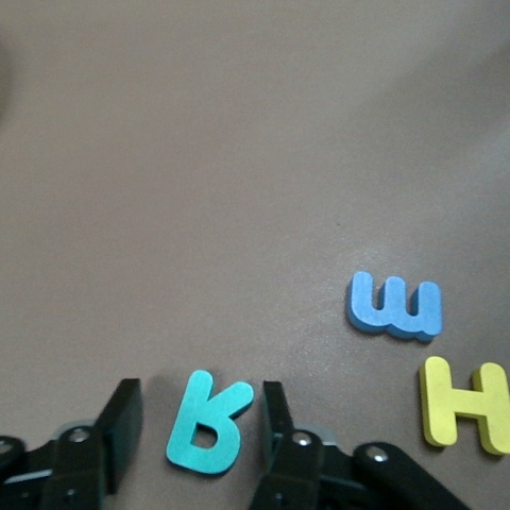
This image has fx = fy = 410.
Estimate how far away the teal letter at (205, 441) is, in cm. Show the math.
True size ≈ 2.9 cm
Edges: (196, 471), (221, 392)
Size in pixels = √((221 − 196)² + (471 − 392)²) = 83 px
Depth = focal length × true size ÷ size in pixels = 410 × 2.9 ÷ 83 = 14.3 cm
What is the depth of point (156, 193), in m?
0.209
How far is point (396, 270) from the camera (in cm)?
18.4
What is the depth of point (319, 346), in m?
0.169
